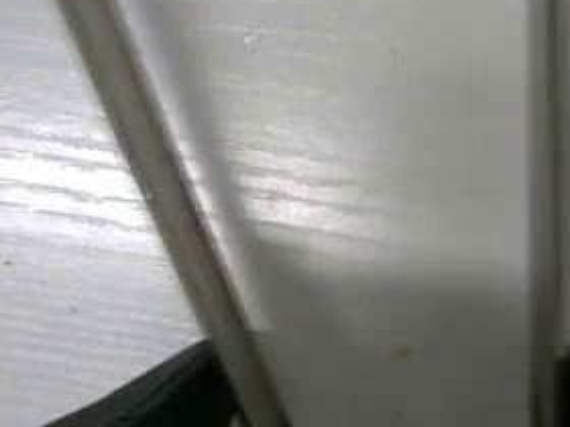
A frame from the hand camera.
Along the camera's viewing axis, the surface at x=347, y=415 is 15.0cm out.
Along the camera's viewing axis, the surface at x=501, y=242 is 14.5cm out.
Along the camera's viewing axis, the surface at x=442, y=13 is 14.5cm out.
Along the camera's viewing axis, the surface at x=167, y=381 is 12.4cm out.
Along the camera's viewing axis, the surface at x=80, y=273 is 15.8cm out.
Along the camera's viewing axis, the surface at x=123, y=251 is 15.7cm out.
